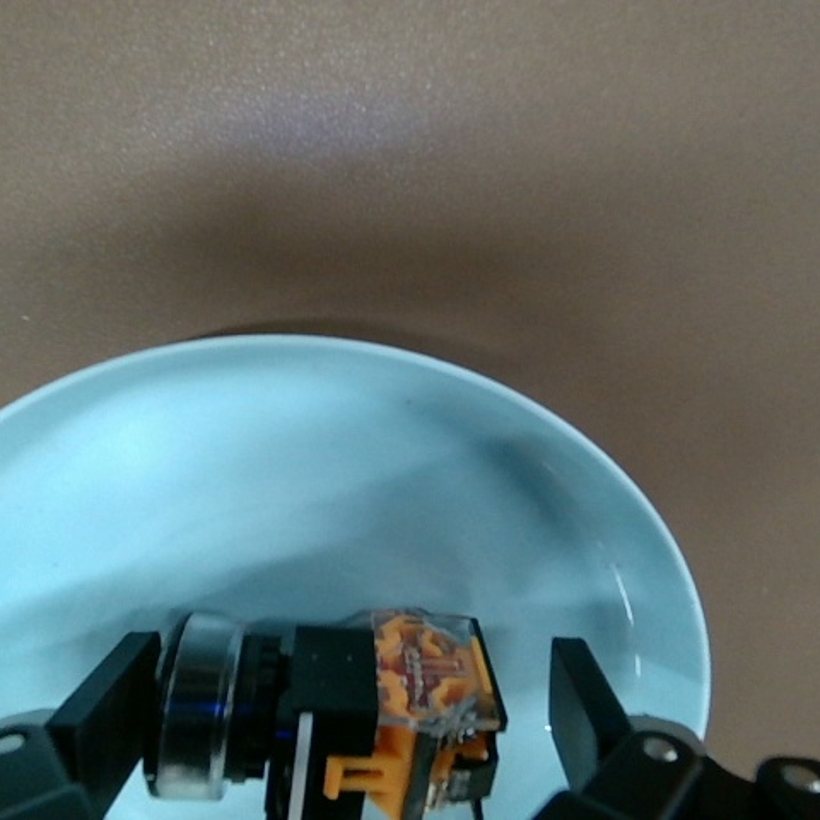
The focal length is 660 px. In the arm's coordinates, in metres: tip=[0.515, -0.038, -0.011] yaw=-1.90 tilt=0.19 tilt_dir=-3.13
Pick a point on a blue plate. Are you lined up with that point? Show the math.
Blue plate: pixel (243, 477)
Going straight down, the gripper lands at: (362, 653)
Error right in the image ≈ -0.024 m
Error up in the image ≈ 0.050 m
Image right, in the arm's axes = (cos(yaw), sin(yaw)) = (cos(-1.90), sin(-1.90)) = (-0.323, -0.946)
Image up, in the arm's axes = (-sin(yaw), cos(yaw)) = (0.946, -0.323)
Move = error right * image right + error up * image up = -0.024 * (-0.323, -0.946) + 0.050 * (0.946, -0.323) = (0.055, 0.007) m
Goal = tip + move = (0.515, -0.038) + (0.055, 0.007) = (0.570, -0.031) m
Distance to move = sqrt(0.055^2 + 0.007^2) = 0.055 m
Lined up (within 0.02 m)? 0.055 >= 0.02, so no
